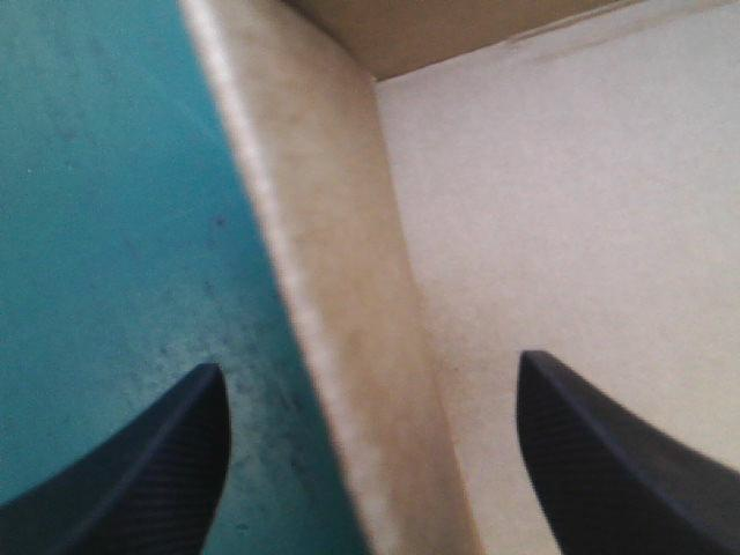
How far is the floor at [579, 208] from where the picture was taken? Use inches.
5.9
Nearer to camera: the spot at pixel [661, 442], or the spot at pixel [602, 89]?
spot at pixel [661, 442]
Please tell me the depth of the spot at pixel [215, 267] as seen from the camera. Use inches.
6.2
What is the distance between the camera and the spot at pixel [125, 431]? Use inches.
3.5
How far does the camera sit from the spot at pixel [137, 170]? Use inches.
6.1
distance from camera to the spot at pixel [161, 340]? Use inches.
6.4
Distance between the spot at pixel [137, 170] and the floor at [579, 208] please
Use inches.
4.7
